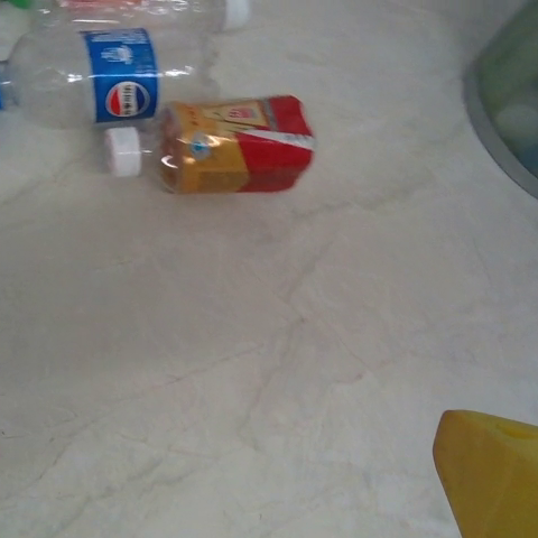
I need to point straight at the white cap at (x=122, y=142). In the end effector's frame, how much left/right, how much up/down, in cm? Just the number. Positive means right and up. (-5.2, 2.6)
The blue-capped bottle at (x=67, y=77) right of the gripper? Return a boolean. false
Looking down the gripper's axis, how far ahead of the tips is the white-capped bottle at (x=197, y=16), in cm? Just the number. 31.4
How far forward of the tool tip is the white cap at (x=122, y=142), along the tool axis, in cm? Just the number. 20.0
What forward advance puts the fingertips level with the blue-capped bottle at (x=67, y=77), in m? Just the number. 0.219
